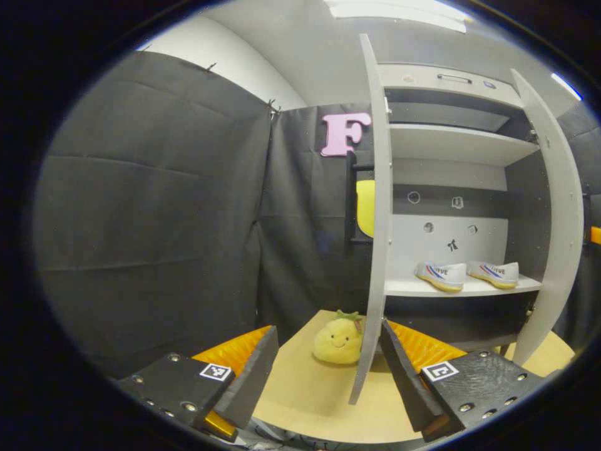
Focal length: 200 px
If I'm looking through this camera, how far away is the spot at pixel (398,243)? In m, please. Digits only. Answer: 0.690
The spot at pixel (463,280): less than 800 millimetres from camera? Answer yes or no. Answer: yes
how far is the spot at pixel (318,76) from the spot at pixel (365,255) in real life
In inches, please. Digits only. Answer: 122.1
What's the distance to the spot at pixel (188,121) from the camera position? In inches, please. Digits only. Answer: 28.3
